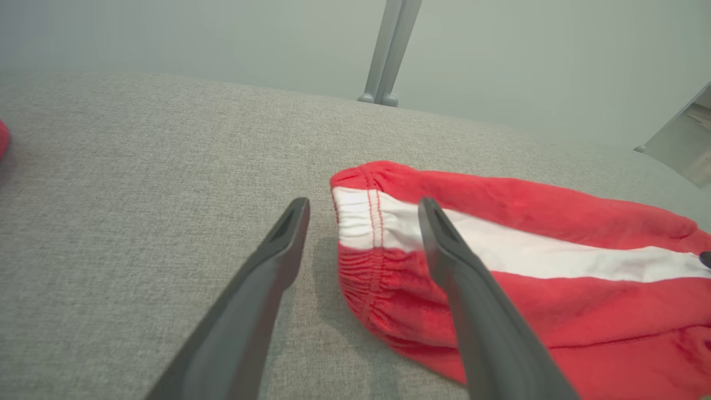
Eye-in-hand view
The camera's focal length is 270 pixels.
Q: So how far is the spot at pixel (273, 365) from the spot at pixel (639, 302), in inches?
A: about 8.6 inches
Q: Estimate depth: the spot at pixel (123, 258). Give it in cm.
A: about 13.3 centimeters
